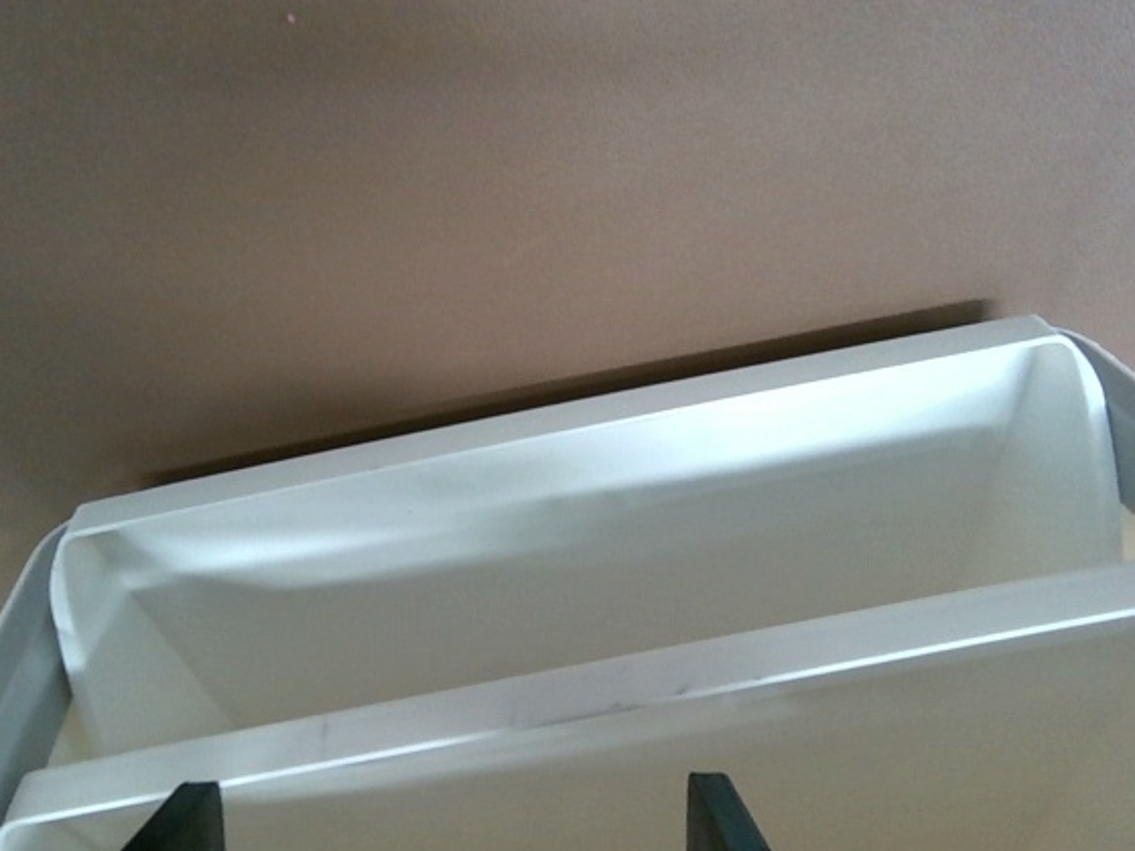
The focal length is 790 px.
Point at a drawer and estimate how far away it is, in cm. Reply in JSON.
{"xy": [585, 592], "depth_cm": 23.4}
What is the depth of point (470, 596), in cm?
23.0
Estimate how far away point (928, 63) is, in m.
0.162
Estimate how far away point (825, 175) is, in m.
0.176
